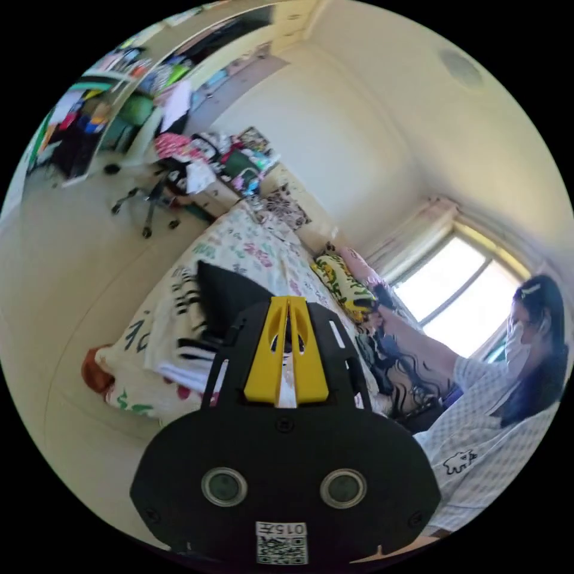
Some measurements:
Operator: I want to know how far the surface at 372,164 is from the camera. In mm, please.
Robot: The depth is 2465 millimetres.
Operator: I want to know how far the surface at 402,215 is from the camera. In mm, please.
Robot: The depth is 3132 millimetres.
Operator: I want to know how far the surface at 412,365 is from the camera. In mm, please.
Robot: The depth is 1536 millimetres.
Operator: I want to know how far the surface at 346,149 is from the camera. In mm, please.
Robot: The depth is 2313 millimetres.
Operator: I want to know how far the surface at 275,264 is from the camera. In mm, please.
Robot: The depth is 1370 millimetres.
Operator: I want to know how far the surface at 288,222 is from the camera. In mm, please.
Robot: The depth is 2586 millimetres.
